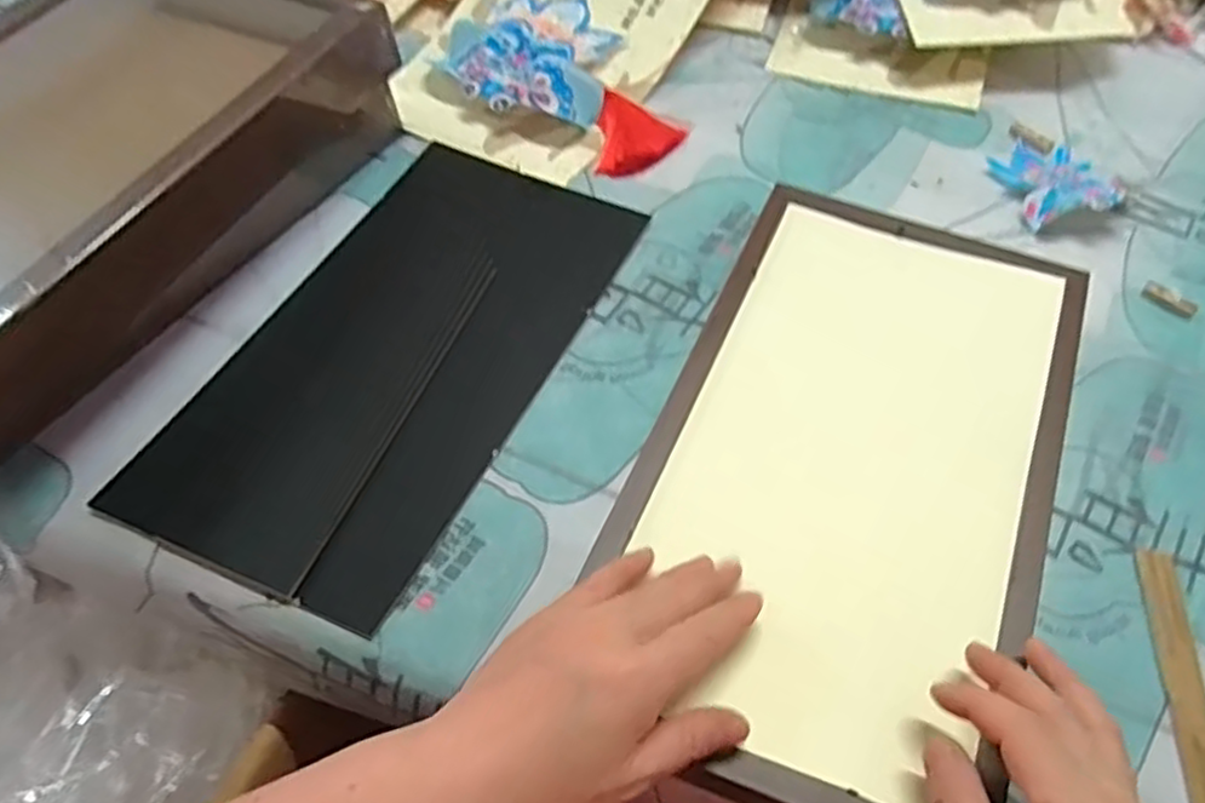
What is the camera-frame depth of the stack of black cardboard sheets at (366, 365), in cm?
46.9
